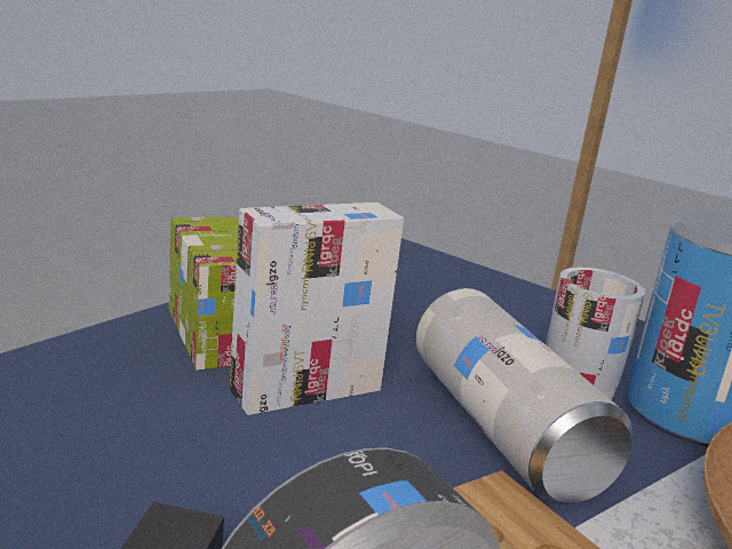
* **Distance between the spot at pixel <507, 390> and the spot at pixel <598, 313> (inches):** 3.1 inches
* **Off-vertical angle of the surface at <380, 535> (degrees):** 43°
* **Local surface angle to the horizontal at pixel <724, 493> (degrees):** 36°
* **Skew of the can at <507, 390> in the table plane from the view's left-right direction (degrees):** 70°
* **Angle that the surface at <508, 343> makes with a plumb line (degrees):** 72°
